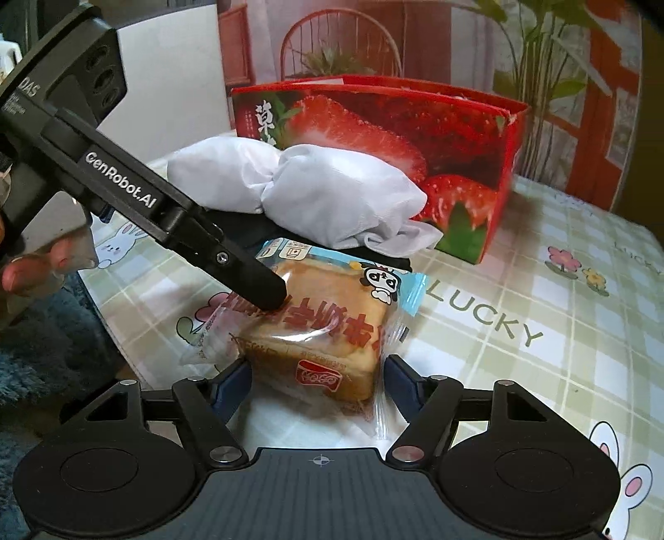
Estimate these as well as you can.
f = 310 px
Of point [328, 441] and point [526, 243], the more distant from the viewpoint is point [526, 243].
Between point [562, 216] and point [389, 254], the object deeper in the scene is point [562, 216].
Measured from the camera, point [337, 106] is 24 cm away.
Measured from the camera, point [525, 438] is 5 cm away.
In this image, the depth of point [367, 196] is roughly 20 cm.
The actual distance between point [337, 106] and point [562, 216] is close to 34 cm.
